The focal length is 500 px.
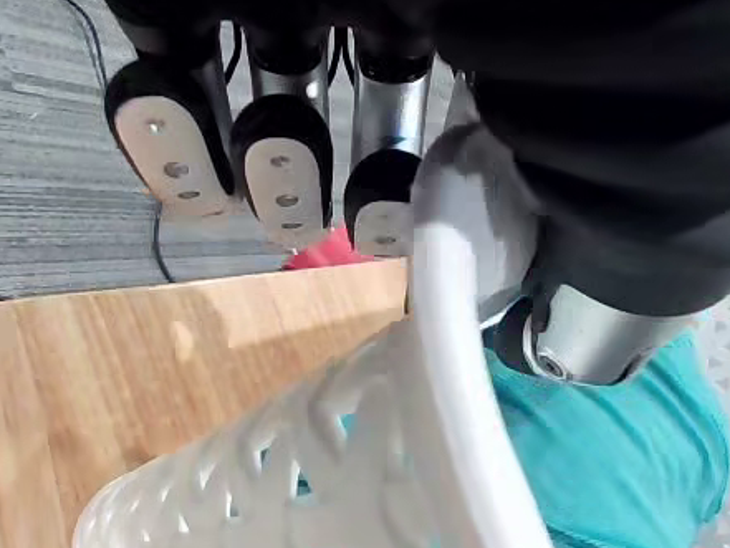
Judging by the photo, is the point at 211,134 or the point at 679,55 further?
the point at 211,134

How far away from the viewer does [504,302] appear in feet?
0.236

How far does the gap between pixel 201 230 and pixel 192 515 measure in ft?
2.639

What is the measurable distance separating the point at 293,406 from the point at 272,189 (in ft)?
0.171

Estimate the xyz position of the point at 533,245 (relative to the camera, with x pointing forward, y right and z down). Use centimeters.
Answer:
(7.2, 2.5, -0.4)

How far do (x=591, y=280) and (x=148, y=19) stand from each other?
7.5 centimetres

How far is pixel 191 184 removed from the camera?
4.35 inches

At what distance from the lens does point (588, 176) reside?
55 mm

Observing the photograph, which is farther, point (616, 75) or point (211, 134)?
point (211, 134)

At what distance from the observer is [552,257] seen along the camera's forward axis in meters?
0.072

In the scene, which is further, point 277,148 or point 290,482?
point 277,148

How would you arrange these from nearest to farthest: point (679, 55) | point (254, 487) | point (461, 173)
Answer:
1. point (679, 55)
2. point (461, 173)
3. point (254, 487)

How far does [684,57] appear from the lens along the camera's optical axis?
1.68 inches

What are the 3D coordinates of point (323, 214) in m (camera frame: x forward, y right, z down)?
(0.121, -0.010, -0.014)

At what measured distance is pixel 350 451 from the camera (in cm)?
6.8

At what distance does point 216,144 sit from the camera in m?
0.103

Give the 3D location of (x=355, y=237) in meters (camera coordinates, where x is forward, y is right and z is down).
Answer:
(0.116, -0.002, -0.008)

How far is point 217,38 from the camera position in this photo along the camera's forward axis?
8.8 cm

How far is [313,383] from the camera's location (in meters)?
0.076

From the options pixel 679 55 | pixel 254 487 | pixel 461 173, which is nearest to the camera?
pixel 679 55

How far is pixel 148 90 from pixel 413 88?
47 mm

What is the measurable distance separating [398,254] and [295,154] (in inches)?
1.25
